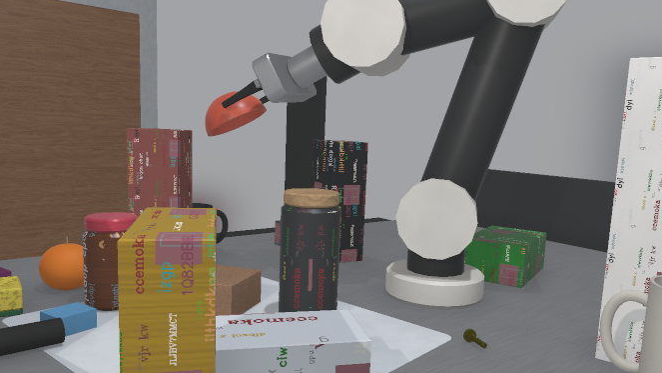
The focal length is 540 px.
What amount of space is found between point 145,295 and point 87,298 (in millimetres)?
459

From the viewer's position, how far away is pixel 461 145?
687 millimetres

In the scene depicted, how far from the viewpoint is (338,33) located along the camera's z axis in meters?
0.679

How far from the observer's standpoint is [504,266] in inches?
31.68

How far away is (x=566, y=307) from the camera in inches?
27.82

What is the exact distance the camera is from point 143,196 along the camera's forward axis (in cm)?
72.2

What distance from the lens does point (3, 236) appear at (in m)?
2.126

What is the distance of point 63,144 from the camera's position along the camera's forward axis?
2.220m

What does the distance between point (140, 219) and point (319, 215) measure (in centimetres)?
32.1

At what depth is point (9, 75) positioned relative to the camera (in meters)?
2.090

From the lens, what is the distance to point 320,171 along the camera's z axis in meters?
0.915

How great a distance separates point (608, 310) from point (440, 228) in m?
0.250

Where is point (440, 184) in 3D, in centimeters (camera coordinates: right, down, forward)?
(13.9, -0.3, 68.2)

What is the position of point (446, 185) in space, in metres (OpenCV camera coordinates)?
(0.147, -0.001, 0.680)

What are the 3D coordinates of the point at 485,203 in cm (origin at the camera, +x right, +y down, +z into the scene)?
(37.8, 4.1, 130.3)

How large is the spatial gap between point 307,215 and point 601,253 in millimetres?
746
